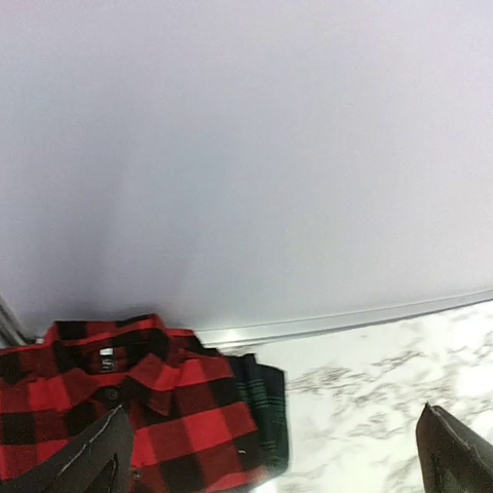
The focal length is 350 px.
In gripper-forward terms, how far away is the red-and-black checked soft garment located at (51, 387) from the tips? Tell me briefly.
Estimated 0.145 m.
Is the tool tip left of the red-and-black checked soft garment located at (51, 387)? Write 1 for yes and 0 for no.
0
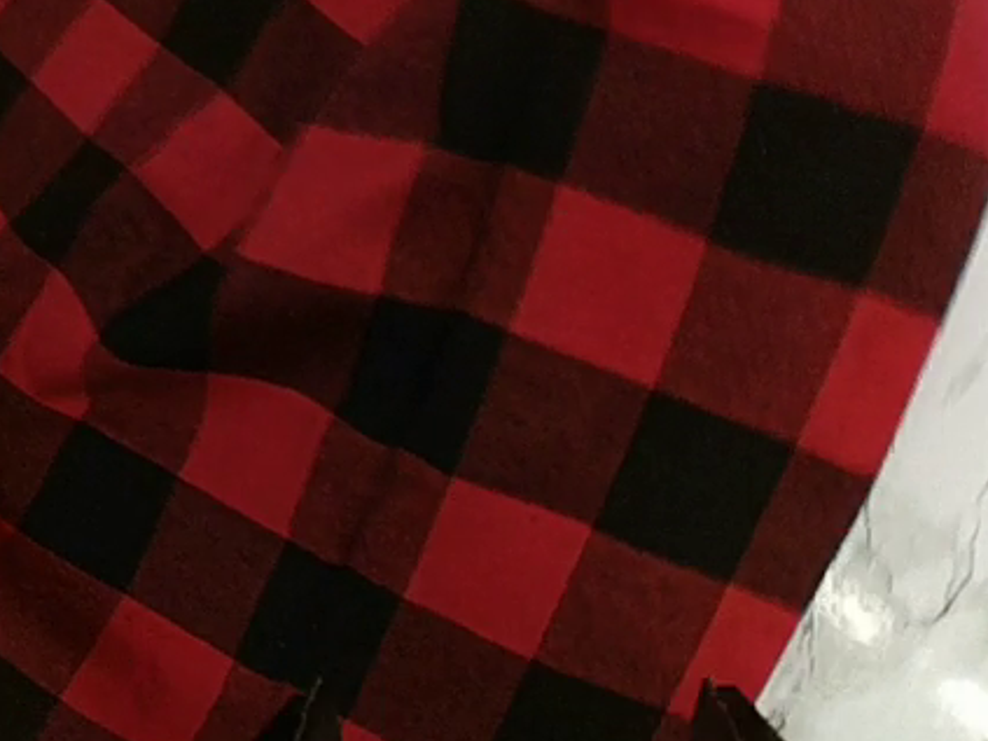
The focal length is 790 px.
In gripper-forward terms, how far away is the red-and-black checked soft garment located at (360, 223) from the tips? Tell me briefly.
Estimated 0.137 m.
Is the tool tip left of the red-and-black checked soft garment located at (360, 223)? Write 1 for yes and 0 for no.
0
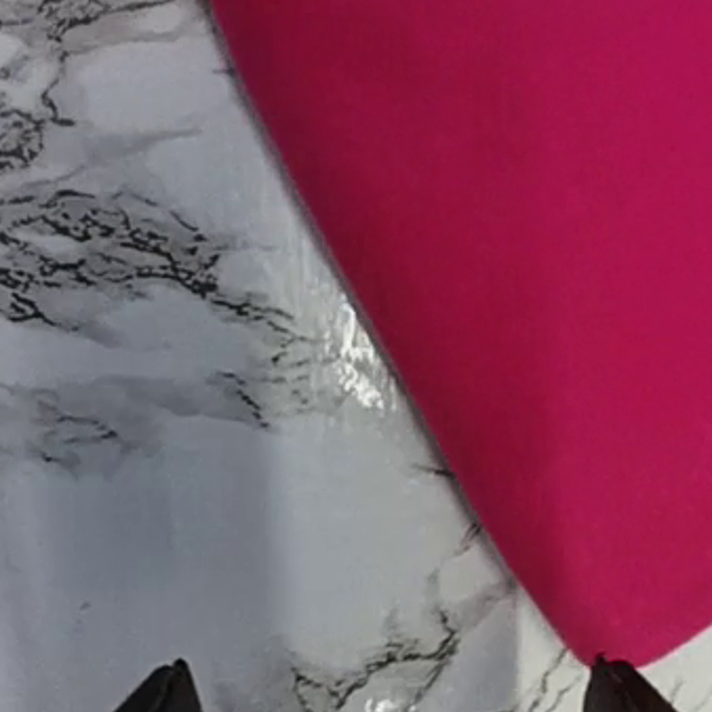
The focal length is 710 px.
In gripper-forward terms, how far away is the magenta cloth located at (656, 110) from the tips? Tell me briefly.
Estimated 0.064 m.
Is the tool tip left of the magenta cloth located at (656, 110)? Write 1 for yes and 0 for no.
1
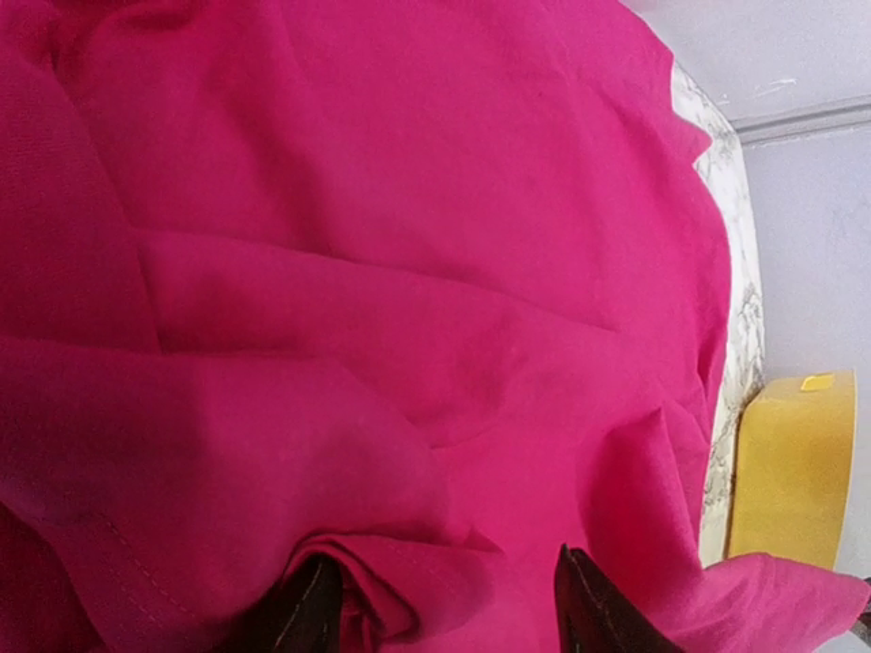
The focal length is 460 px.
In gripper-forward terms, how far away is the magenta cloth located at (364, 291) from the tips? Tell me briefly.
Estimated 0.041 m.
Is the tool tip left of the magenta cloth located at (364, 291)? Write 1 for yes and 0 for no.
0
